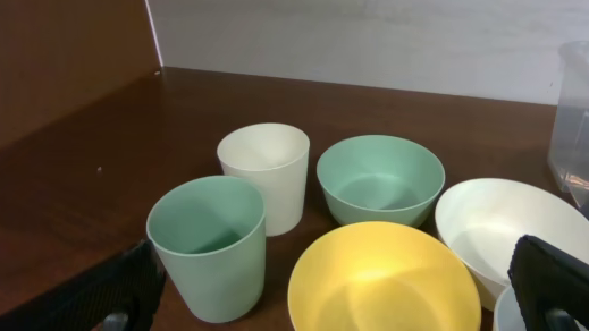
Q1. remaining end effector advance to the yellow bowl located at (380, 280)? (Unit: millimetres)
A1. 135 mm.

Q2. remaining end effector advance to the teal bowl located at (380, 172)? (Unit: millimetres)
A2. 276 mm.

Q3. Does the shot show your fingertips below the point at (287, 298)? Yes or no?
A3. No.

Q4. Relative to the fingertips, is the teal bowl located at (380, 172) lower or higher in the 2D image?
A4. Higher.

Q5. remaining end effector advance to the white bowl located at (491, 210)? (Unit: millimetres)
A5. 203 mm.

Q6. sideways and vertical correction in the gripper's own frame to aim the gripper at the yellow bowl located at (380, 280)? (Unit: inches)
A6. Right: 1.2 in / down: 6.3 in.

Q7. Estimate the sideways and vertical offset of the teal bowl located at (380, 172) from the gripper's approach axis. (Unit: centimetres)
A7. Right: 4.4 cm / down: 15.3 cm.

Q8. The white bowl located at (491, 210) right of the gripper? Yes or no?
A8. Yes.

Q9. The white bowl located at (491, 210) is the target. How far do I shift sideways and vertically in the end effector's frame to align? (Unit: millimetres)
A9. Right: 141 mm / down: 147 mm.

